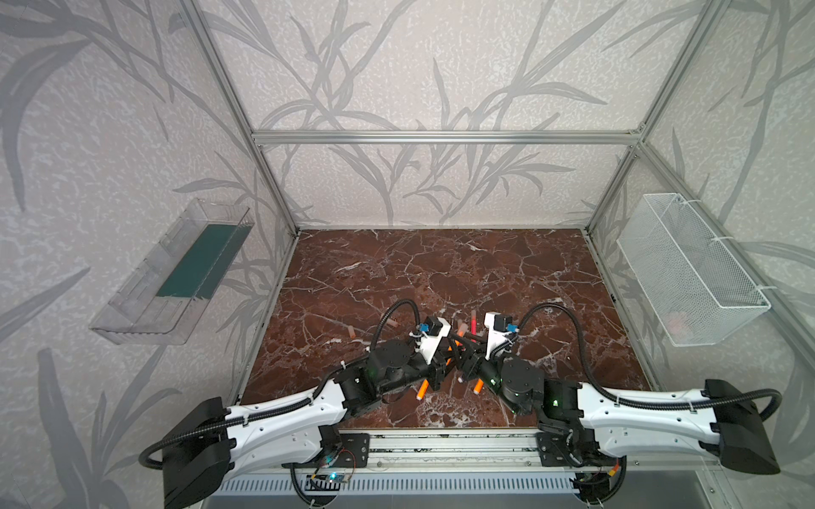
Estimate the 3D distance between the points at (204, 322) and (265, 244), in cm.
36.1
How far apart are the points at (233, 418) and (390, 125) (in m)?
0.833
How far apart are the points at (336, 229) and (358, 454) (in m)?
0.792
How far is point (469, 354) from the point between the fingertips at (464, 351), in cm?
8.5
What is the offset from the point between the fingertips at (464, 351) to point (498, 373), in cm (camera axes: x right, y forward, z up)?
5.4, -10.8, -0.7
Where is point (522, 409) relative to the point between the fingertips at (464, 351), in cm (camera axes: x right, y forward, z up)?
8.8, -14.8, -5.9
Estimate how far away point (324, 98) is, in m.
0.892
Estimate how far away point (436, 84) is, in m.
0.875
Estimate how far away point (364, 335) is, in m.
0.949
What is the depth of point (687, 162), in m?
0.831
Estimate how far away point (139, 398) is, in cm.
62.1
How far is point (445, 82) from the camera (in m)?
0.867
